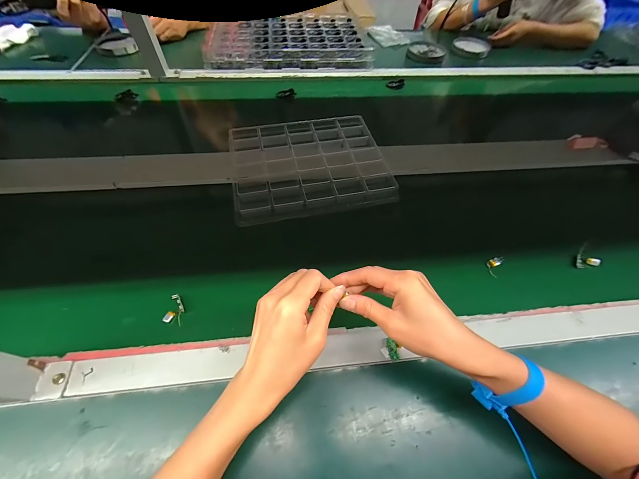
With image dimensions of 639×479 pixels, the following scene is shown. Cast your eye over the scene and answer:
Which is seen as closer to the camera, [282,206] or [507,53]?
[282,206]

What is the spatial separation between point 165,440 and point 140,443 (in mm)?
26

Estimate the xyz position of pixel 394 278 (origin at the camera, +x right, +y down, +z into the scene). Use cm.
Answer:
(6.8, 3.6, 25.0)

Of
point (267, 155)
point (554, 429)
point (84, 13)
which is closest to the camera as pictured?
point (554, 429)

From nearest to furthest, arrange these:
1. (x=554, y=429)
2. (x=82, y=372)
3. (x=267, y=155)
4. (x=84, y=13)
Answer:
(x=554, y=429) < (x=82, y=372) < (x=267, y=155) < (x=84, y=13)

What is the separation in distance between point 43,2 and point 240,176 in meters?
0.653

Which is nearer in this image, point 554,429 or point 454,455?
point 554,429

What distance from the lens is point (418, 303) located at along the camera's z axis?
0.788 ft

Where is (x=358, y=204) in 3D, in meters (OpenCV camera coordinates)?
(0.071, -0.065, 0.505)

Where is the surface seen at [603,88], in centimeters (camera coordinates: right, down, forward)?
(87.7, -46.7, 84.8)

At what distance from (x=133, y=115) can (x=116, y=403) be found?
909mm

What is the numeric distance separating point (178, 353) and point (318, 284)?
225 mm

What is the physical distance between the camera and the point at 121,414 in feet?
1.010

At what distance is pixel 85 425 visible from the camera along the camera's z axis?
0.301 meters

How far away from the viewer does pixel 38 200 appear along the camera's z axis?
0.618m

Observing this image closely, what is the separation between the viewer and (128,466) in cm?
28.5

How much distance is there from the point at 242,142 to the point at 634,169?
2.705 ft

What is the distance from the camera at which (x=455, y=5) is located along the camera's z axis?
0.909 meters

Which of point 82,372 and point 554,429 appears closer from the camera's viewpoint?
point 554,429

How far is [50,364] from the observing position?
331 millimetres

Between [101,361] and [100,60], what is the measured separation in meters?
0.835

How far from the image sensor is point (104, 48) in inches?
29.70

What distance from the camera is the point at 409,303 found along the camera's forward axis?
9.56 inches
